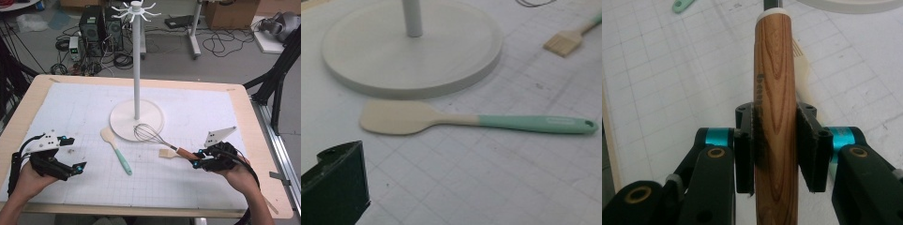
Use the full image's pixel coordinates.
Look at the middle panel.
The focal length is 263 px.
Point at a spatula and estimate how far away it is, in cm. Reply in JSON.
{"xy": [475, 119], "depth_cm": 22.9}
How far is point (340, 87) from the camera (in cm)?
26.1
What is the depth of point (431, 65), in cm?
27.1
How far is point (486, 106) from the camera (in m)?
0.248
